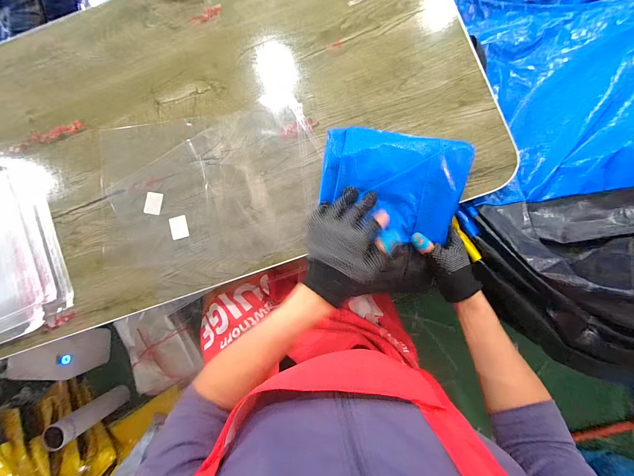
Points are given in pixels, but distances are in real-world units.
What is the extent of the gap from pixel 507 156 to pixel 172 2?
2.209 feet

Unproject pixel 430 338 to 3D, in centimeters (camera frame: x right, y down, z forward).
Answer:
(35.2, 31.1, 84.3)

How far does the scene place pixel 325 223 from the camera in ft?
1.178

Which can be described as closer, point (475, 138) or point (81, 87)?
point (475, 138)

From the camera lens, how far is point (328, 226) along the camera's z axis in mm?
356

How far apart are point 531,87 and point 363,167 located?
0.420 metres

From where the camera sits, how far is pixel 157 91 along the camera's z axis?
1.667ft

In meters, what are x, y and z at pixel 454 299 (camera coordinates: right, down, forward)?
(0.207, 0.093, 0.408)

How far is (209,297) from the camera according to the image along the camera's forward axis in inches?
20.39

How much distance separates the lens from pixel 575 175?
0.448m

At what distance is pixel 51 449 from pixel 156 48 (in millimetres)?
991

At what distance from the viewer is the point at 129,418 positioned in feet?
2.717

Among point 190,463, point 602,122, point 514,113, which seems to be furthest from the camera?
point 514,113

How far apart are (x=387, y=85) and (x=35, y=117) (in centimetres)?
68.2

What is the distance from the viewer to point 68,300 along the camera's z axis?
1.562 feet

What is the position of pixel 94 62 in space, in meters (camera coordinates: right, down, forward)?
(-0.439, -0.346, 0.534)

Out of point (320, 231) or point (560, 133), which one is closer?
point (320, 231)

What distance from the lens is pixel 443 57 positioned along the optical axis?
468 mm

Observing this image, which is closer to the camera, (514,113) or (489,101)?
(489,101)

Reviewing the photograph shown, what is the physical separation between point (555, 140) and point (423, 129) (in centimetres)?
23.5

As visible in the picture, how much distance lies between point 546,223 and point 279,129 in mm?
477

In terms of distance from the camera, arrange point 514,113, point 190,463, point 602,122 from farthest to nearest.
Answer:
point 514,113 → point 602,122 → point 190,463

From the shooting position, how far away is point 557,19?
0.551 m
